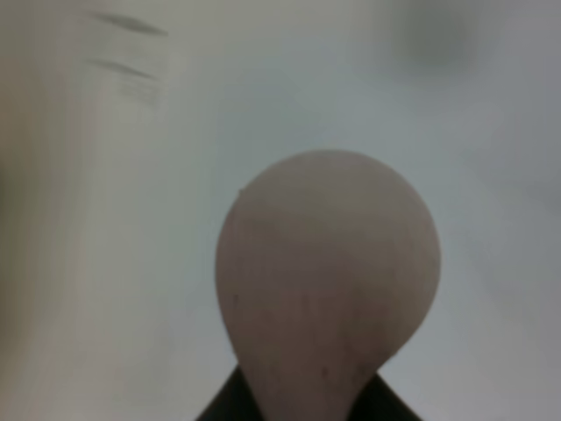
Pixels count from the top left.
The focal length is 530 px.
The point at [340, 129] is less than 200 mm from camera, true? Answer: No.
Say the depth of the point at [176, 354]. Tell me briefly. Answer: Maybe 354 mm.
Figure out whether the point at [514, 183] or the point at [67, 311] is nearer the camera. Answer in a sentence. Answer: I'd say the point at [514, 183].
Compute the norm of the vector from the point at [67, 311] to the point at [471, 212]. Tell me briefly. Answer: Around 281 mm.
Report the point-to-point distance between the point at [176, 354] and the point at [514, 183]. Answer in a sentence. Answer: They're about 234 mm apart.
Is the point at [471, 212] less than 200 mm away from where the picture was taken? Answer: No.
